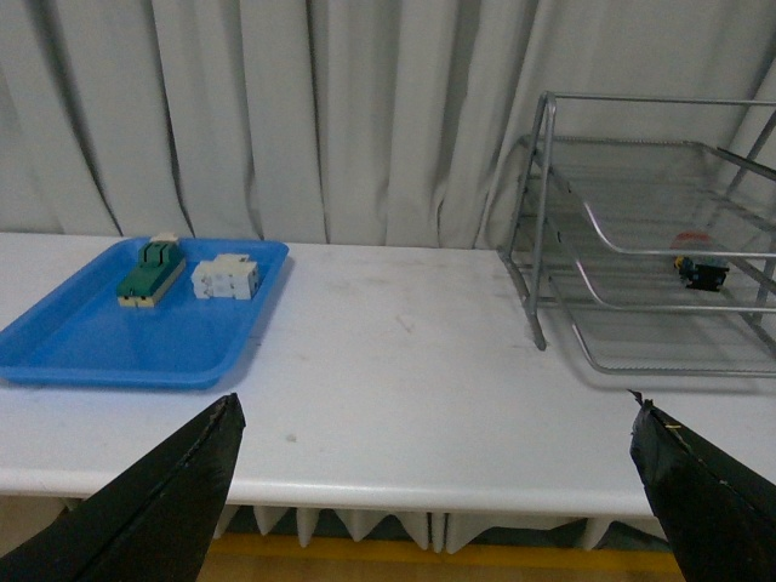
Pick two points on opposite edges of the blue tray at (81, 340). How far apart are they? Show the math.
Physical size ≈ 26.1 cm
Edges: (30, 308), (257, 315)
Size in pixels = √((257 − 30)² + (315 − 308)²) = 227 px
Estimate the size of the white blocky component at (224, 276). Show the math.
Physical size ≈ 8.3 cm
Edges: (192, 276), (257, 276)
Size in pixels = 257 − 192 = 65 px
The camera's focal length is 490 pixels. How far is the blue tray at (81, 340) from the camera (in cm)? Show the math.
Depth = focal length × physical size ÷ size in pixels = 490 × 26.1 ÷ 227 = 56.3 cm
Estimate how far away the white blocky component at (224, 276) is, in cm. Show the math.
Depth = focal length × physical size ÷ size in pixels = 490 × 8.3 ÷ 65 = 62.6 cm
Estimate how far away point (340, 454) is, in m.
0.423
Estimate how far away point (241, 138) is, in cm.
69.1
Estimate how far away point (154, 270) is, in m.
0.641
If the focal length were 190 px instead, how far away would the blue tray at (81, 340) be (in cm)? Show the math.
Depth = focal length × physical size ÷ size in pixels = 190 × 26.1 ÷ 227 = 21.8 cm
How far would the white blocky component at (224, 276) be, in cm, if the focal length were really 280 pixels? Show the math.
Depth = focal length × physical size ÷ size in pixels = 280 × 8.3 ÷ 65 = 35.8 cm
